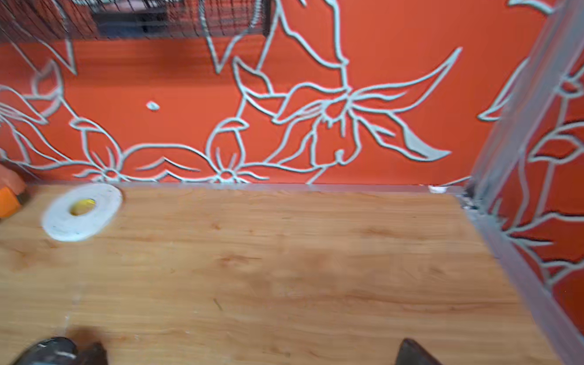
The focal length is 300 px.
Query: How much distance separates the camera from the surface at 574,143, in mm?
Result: 430
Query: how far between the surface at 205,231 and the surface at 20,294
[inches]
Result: 10.1
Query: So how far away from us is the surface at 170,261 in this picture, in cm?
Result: 40.7
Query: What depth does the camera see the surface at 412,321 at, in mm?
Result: 369
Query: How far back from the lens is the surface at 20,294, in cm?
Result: 34.7
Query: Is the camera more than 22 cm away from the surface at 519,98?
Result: Yes
